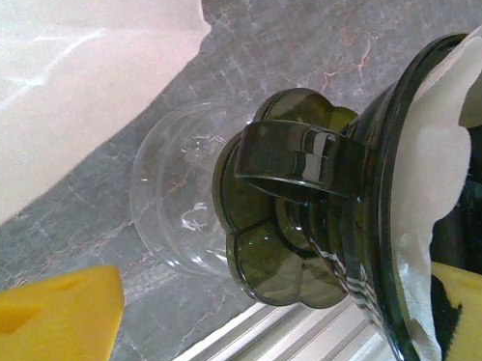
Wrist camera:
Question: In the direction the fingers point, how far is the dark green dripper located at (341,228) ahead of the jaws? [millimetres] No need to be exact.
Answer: 11

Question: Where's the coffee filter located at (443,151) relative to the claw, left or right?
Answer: right

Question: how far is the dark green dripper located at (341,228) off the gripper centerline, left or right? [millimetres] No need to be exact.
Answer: 20 to the right

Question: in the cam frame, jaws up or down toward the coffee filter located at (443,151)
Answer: up

